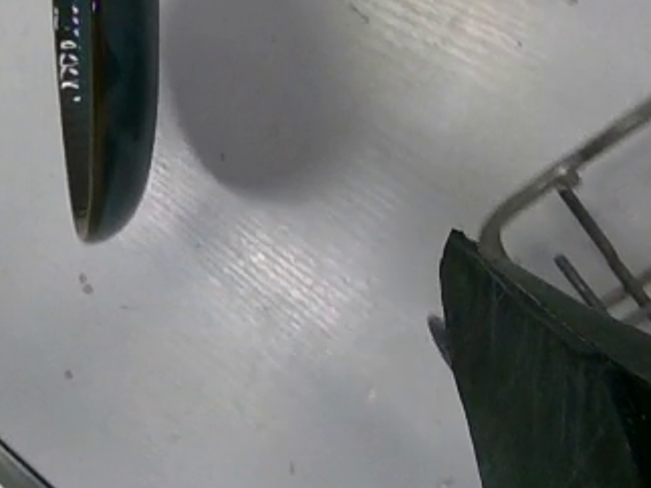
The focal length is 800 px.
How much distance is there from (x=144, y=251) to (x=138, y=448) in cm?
8.3

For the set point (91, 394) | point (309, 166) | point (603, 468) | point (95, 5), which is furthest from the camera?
point (91, 394)

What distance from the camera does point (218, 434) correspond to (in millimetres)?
327

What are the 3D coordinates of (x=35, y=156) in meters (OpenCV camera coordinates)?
(-0.129, -0.038, 0.339)

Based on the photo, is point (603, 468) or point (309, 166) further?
point (309, 166)

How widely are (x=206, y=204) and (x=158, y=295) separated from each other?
0.044 m

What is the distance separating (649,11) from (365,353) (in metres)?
0.158

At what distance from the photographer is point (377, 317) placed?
0.307 m

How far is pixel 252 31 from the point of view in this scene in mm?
311

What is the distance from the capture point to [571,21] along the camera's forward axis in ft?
0.929

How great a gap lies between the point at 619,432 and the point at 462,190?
216mm

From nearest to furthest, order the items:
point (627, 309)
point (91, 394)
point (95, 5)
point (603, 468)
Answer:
point (603, 468) < point (95, 5) < point (627, 309) < point (91, 394)

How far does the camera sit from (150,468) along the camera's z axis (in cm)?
33.5

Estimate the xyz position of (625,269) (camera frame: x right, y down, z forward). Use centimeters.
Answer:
(10.1, 0.8, 28.4)

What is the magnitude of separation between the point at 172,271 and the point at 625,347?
0.819ft

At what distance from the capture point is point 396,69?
29.9 cm

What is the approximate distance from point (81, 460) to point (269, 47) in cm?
19.4

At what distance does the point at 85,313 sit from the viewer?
0.338m

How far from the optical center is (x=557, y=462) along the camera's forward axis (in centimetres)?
10.1

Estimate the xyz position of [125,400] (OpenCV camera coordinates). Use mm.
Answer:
(-85, 66, 336)

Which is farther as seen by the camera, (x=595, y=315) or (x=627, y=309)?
(x=627, y=309)

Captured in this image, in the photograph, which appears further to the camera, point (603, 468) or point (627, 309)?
point (627, 309)

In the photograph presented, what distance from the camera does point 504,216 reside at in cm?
29.4
